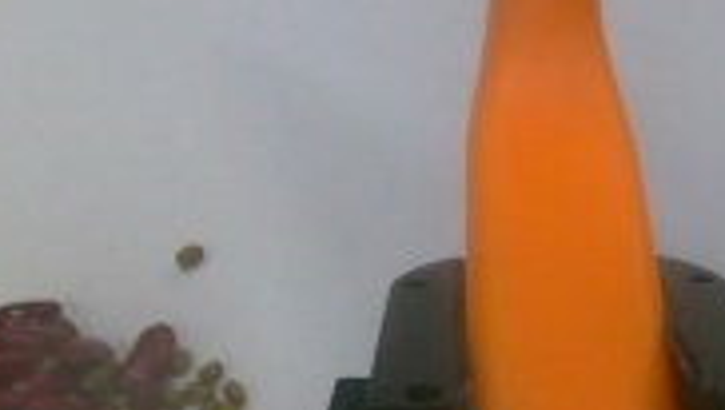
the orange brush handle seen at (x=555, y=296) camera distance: 9 centimeters.
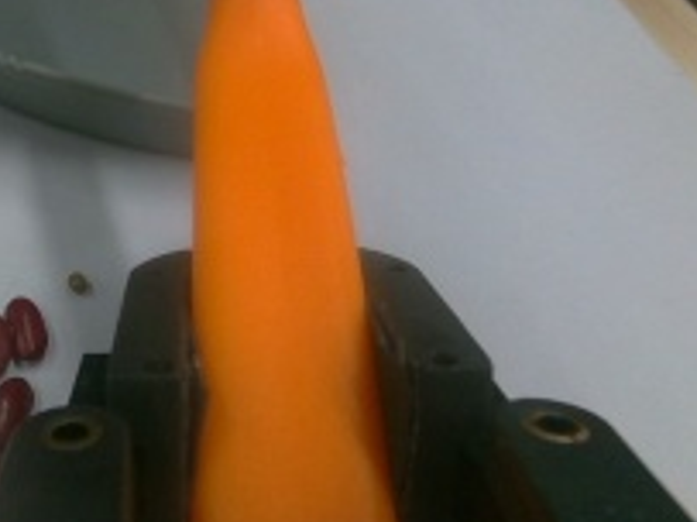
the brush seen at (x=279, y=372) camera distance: 8 centimeters.
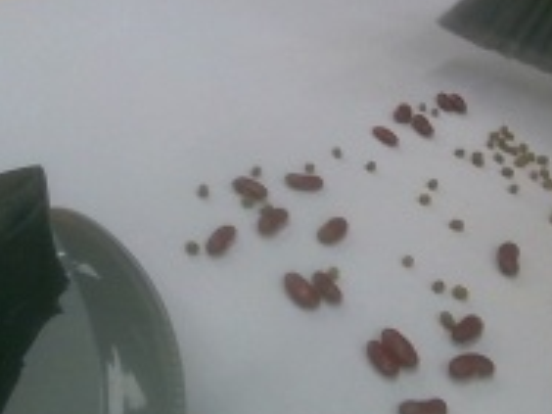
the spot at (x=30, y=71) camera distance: 32 centimeters.
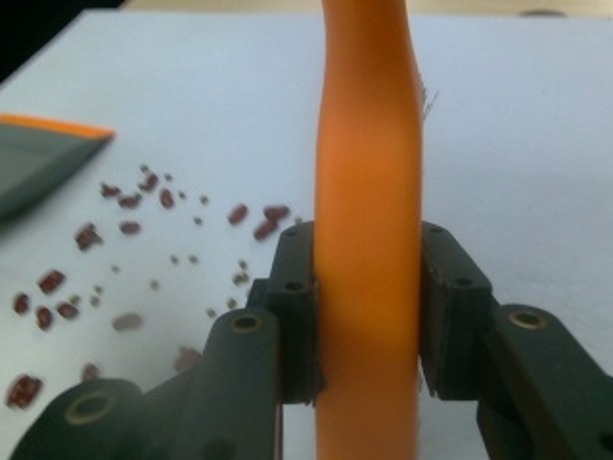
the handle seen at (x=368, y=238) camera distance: 8 centimeters.
